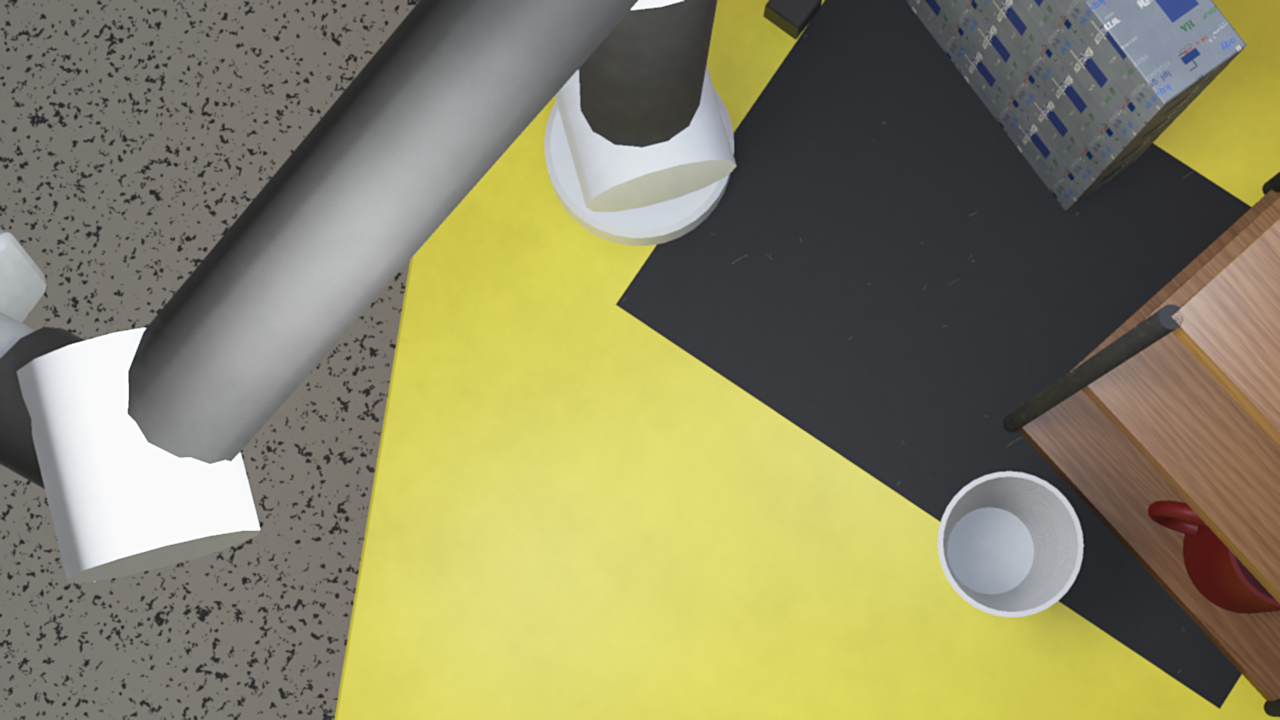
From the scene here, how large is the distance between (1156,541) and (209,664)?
1.102 meters

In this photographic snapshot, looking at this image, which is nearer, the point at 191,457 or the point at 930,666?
the point at 191,457

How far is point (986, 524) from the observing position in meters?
1.402

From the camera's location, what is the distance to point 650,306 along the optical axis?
4.679 ft

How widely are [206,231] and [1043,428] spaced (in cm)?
110.1

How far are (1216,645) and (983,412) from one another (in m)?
0.207

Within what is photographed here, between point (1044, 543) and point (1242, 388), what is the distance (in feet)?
1.357

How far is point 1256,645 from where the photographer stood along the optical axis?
4.522 feet

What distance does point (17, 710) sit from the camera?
216.6 centimetres

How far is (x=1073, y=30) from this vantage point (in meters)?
1.211

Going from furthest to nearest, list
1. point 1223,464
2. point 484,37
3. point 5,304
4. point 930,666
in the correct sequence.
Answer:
point 930,666, point 1223,464, point 5,304, point 484,37

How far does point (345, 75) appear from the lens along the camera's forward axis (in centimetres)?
225.5

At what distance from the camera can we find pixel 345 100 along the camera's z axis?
0.952m

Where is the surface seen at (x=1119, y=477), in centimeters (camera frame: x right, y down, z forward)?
(30.4, 7.4, 139.3)

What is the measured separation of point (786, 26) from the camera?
1.437 metres

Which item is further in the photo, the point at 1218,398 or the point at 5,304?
the point at 1218,398

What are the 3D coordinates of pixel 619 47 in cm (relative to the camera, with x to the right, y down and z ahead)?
(-1.0, -15.3, 107.5)
